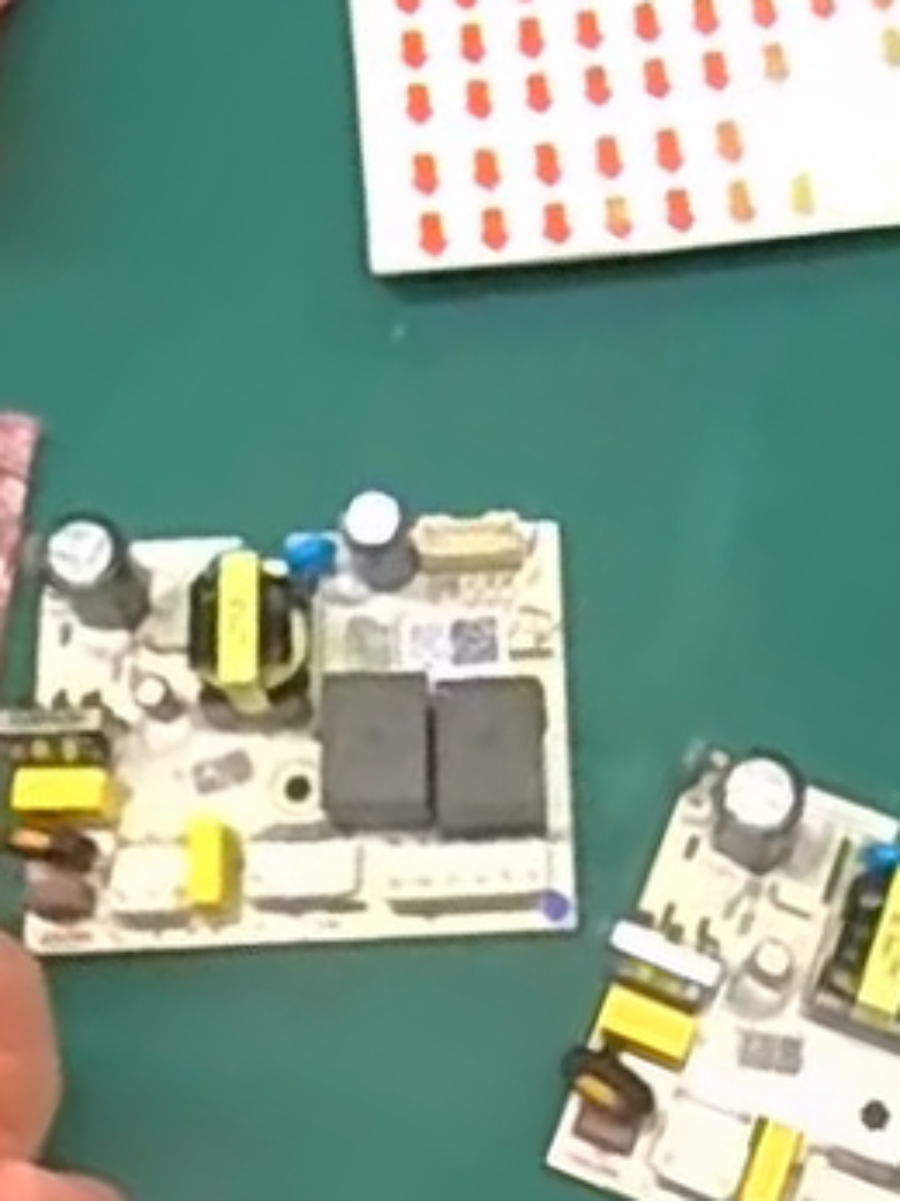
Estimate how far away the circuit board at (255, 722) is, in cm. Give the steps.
Opposite edges: (0, 722), (570, 722)
True span ≈ 8.3 cm
Apparent span = 570 - 0 = 570 px
Focal length ≈ 2130 px
Depth = focal length × true span / apparent span = 2130 × 8.3 / 570 = 31.0 cm
